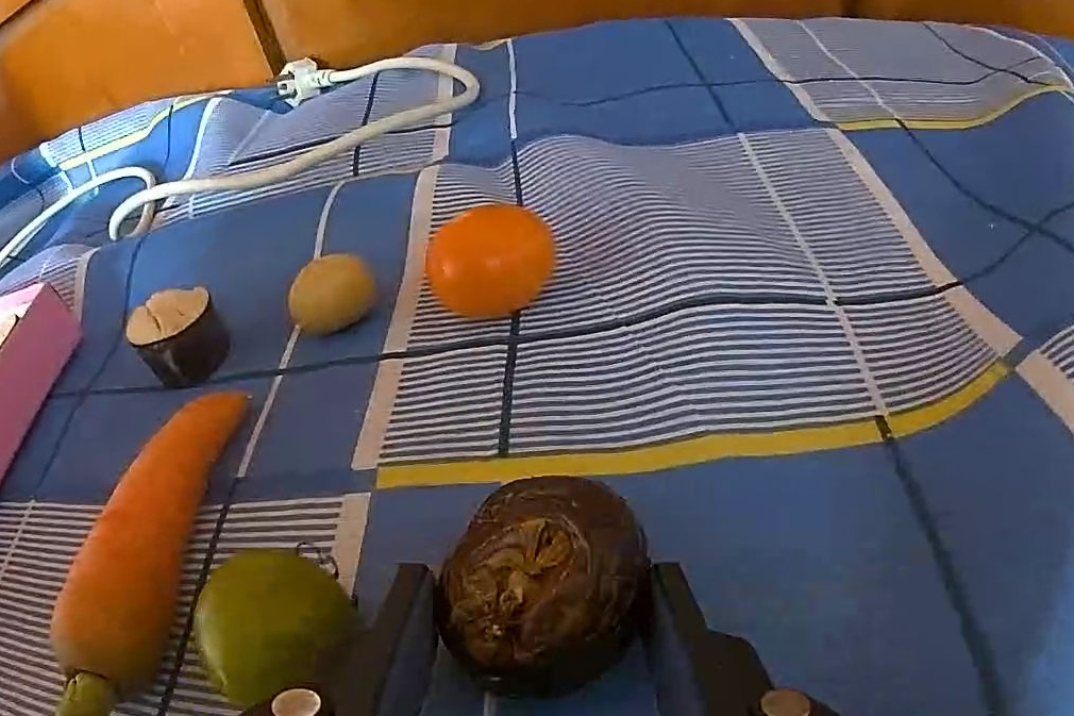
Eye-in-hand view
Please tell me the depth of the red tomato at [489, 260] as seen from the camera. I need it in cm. It's roughly 18.1 cm from the lens.
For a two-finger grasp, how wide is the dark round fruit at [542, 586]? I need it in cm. I'd estimate 3.4 cm.
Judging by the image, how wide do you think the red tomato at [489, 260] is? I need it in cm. 3.7 cm, roughly.
